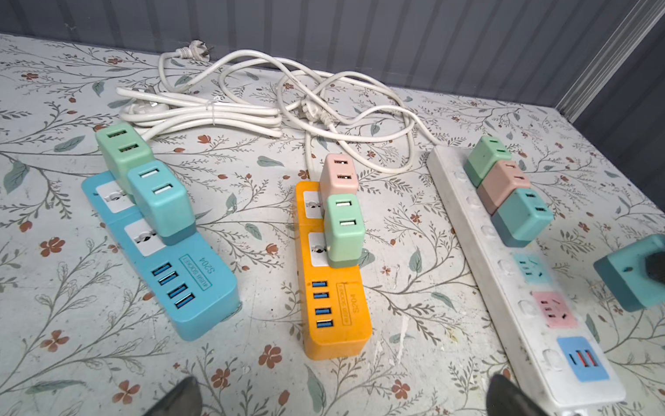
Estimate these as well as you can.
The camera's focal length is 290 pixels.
The blue power strip at (x=205, y=308) lies at roughly 20.8 centimeters from the camera.
By my estimate, point (x=147, y=242) is 23.2 centimeters from the camera.
Taking depth into account, the orange power strip at (x=333, y=325) and point (x=169, y=284) are 12.3 centimeters apart.
The z-distance from the camera to the orange power strip at (x=333, y=325) is 21.8 centimeters.
Comparing how far point (x=104, y=129) and point (x=434, y=51) are from the camera, the nearer is point (x=104, y=129).
